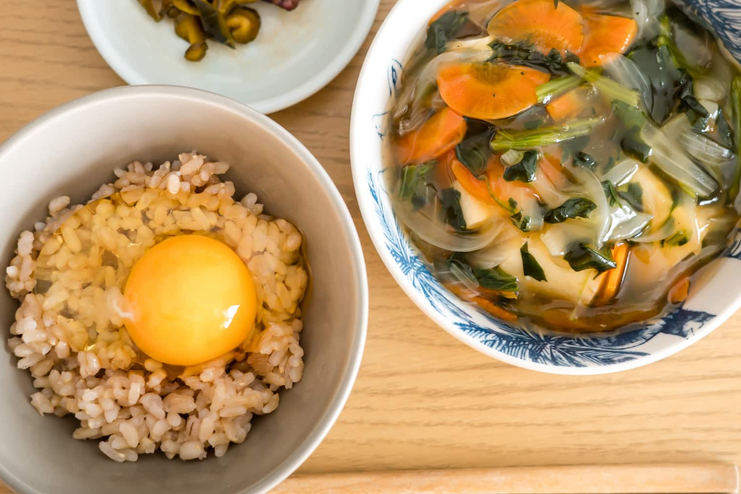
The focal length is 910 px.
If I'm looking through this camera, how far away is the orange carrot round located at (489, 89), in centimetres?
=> Depth: 25.6 cm.
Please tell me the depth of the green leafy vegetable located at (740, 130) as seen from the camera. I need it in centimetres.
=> 26.2 cm, roughly.
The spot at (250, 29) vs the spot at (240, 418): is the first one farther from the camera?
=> Yes
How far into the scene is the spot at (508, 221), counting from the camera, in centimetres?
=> Roughly 25.4 cm.
